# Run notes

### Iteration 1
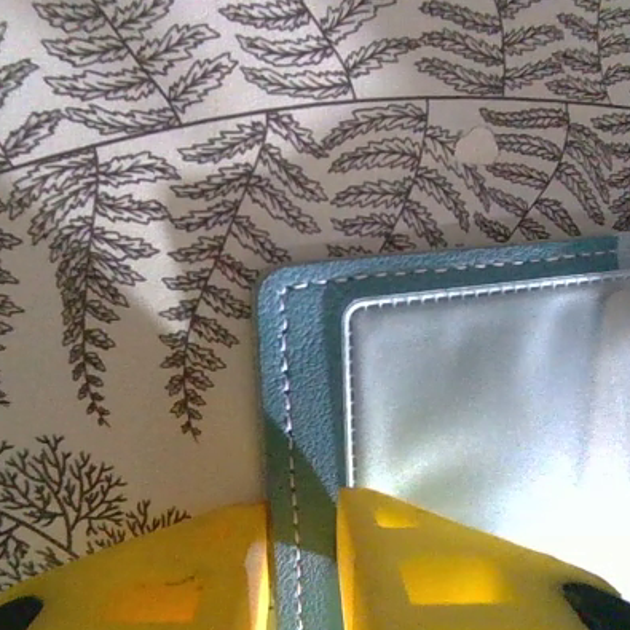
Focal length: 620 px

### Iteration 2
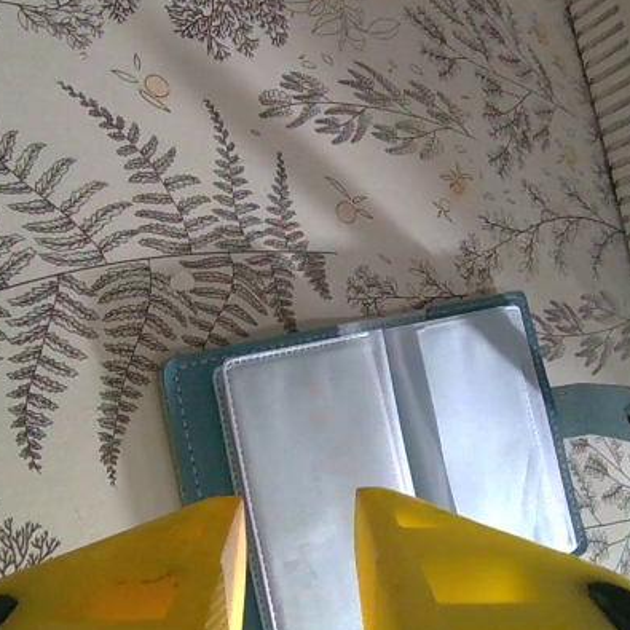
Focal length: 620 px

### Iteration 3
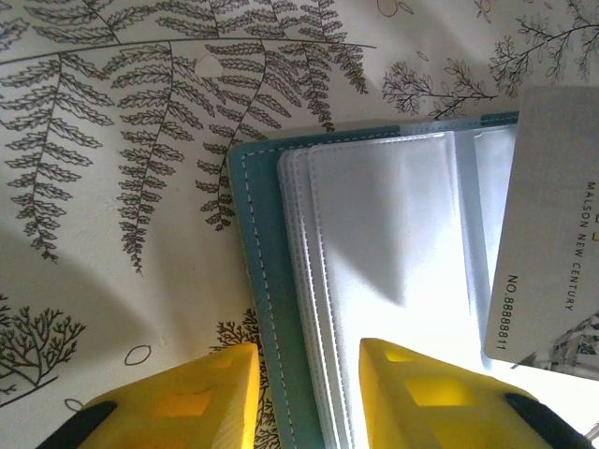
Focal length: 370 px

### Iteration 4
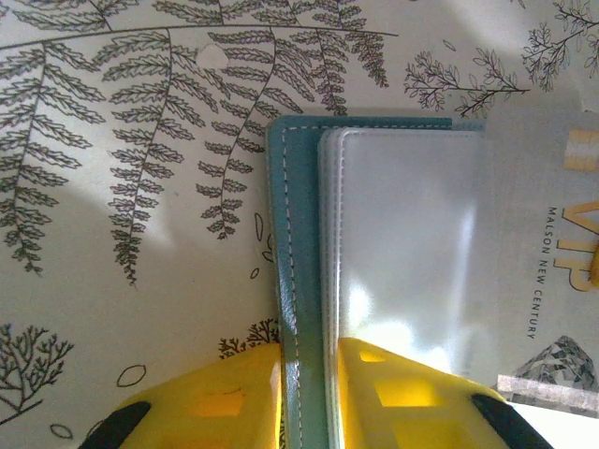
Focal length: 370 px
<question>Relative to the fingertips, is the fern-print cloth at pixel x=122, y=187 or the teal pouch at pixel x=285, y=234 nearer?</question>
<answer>Of the teal pouch at pixel x=285, y=234 and the fern-print cloth at pixel x=122, y=187, the fingertips are closer to the teal pouch.</answer>
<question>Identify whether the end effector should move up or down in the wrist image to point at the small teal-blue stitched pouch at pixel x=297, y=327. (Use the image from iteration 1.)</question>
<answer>To point straight at the small teal-blue stitched pouch at pixel x=297, y=327, the robot's hand shifts in its camera picture up.</answer>
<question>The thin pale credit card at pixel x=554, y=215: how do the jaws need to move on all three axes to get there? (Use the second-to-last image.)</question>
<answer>In the end effector's own frame, reaching the thin pale credit card at pixel x=554, y=215 takes a move of 7.1 centimetres right, 2.8 centimetres up and 2.7 centimetres forward.</answer>
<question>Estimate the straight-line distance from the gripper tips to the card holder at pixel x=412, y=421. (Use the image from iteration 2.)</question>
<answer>The card holder at pixel x=412, y=421 lies roughly 10.7 centimetres from the fingertips.</answer>
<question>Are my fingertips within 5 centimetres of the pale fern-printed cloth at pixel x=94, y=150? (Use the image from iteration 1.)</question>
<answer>no</answer>
